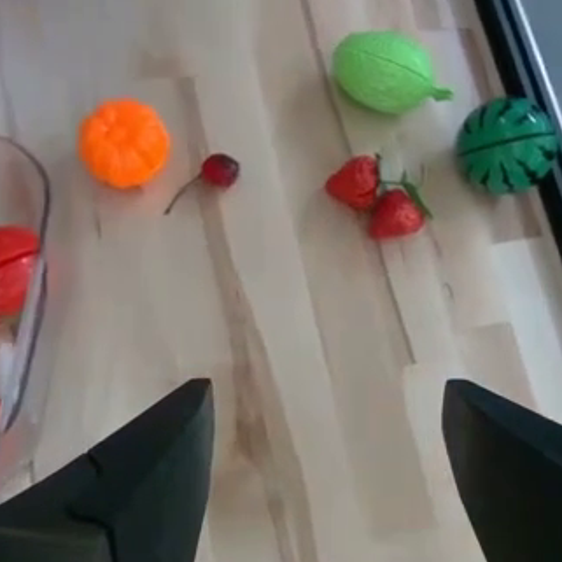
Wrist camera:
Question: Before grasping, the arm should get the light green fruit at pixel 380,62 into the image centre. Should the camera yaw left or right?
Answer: right

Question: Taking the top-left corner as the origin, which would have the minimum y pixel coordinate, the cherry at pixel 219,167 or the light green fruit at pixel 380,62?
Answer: the light green fruit

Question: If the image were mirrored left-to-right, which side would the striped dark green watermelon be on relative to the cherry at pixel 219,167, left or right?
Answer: left

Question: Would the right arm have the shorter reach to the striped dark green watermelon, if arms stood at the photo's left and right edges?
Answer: yes

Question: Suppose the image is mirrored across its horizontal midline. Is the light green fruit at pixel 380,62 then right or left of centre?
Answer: right

